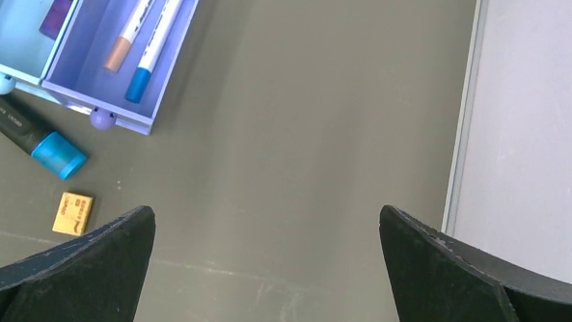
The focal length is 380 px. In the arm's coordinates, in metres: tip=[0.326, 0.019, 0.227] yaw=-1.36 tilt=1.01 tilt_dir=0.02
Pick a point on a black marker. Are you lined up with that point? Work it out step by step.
Black marker: pixel (7, 113)
Going straight down, the gripper lands at: (201, 208)
Gap right in the picture ≈ -0.157 m
Gap up in the picture ≈ 0.073 m
Picture right, in the arm's axes = (cos(yaw), sin(yaw)) = (cos(-1.36), sin(-1.36)) = (0.209, -0.978)
Picture up, in the arm's axes = (-sin(yaw), cos(yaw)) = (0.978, 0.209)
Move = gap right × picture right + gap up × picture up = -0.157 × (0.209, -0.978) + 0.073 × (0.978, 0.209) = (0.039, 0.169) m
Target = tip + move = (0.326, 0.019) + (0.039, 0.169) = (0.365, 0.188) m
Distance to move = √(0.039² + 0.169²) = 0.173 m
Lined up (within 0.02 m)? 0.173 ≥ 0.02, so no
